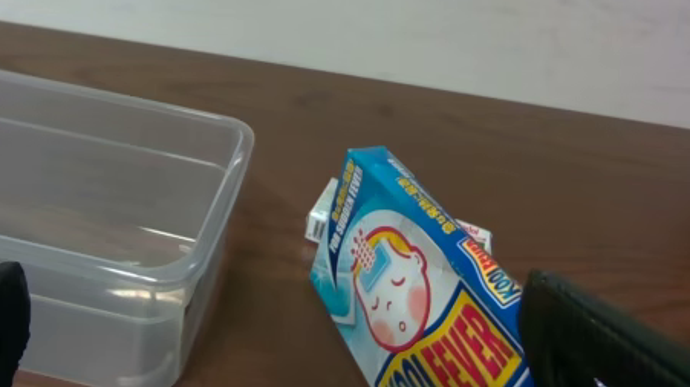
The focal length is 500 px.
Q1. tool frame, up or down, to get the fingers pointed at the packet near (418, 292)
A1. Down.

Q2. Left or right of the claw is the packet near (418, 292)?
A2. right

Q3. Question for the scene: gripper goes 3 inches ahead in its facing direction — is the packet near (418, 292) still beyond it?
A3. Yes.

